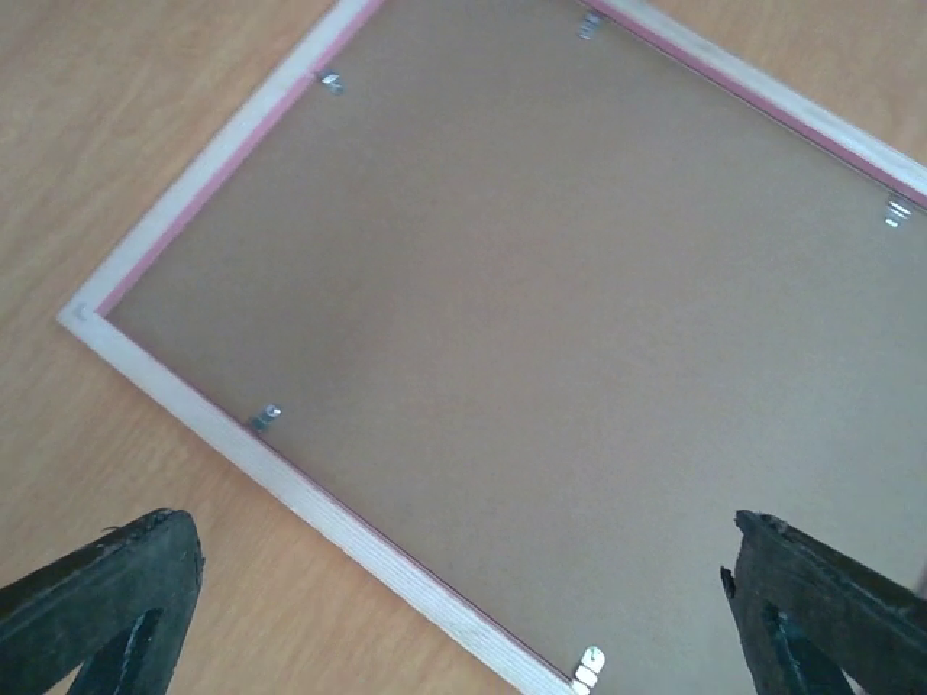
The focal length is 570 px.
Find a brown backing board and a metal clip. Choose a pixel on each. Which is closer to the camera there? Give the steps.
Brown backing board: pixel (561, 310), depth ~ 30.2 cm
Metal clip: pixel (590, 666), depth ~ 26.7 cm
Depths: 26.7 < 30.2
Closer: metal clip
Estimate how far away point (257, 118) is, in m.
0.32
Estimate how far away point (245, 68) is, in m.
0.33
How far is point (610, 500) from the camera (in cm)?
28.3
